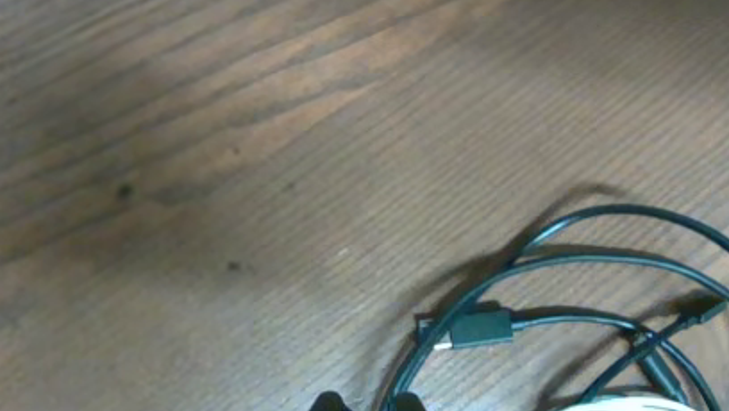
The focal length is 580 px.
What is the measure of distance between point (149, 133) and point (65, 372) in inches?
3.95

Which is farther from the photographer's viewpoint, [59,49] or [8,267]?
[59,49]

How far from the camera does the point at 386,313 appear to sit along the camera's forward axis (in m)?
0.24

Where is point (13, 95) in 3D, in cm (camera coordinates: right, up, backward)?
(-14.4, 4.5, -24.0)

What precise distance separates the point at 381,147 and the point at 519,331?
10.1 cm

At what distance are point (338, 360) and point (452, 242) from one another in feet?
0.23

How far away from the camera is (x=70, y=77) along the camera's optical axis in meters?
0.24

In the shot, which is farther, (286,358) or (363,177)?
(363,177)

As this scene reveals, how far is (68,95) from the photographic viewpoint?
0.24m

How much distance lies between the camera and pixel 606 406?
0.775ft

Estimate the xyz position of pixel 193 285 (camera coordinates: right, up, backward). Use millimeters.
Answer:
(-69, -32, -234)

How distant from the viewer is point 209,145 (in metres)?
0.25

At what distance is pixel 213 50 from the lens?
25.7cm

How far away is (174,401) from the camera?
0.735 feet

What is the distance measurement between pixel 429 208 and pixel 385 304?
0.05m

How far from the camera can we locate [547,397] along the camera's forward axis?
0.25 m

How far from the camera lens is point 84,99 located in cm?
24.4

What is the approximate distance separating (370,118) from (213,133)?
0.225 ft

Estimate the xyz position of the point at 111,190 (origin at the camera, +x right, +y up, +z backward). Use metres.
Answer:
(-0.103, 0.006, -0.238)

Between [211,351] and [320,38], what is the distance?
14.4 centimetres
